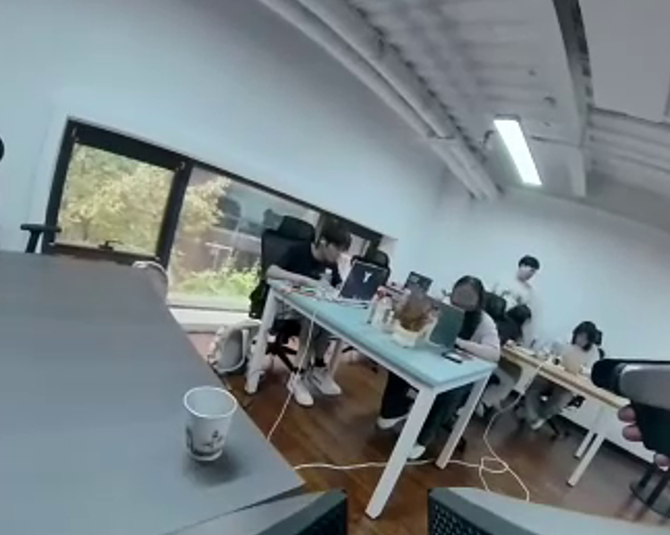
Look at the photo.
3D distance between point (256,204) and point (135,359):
2.41m.
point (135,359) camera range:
0.59m.
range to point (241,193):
2.74m.
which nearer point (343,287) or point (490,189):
Point (343,287).
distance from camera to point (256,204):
2.86m.
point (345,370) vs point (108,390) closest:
Point (108,390).
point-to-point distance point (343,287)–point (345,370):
1.21m.
